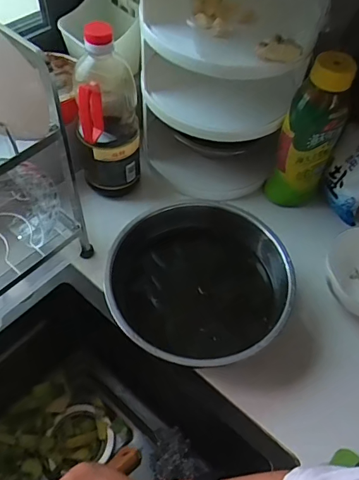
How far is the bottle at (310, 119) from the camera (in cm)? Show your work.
Edges: (346, 53), (278, 205)
Real size ≈ 24.1 cm
Size in the image = √((346 - 278)² + (205 - 53)²) = 167 px
Focal length ≈ 430 px
Depth = focal length · real size / size in the image = 430 · 24.1 / 167 = 62.1 cm
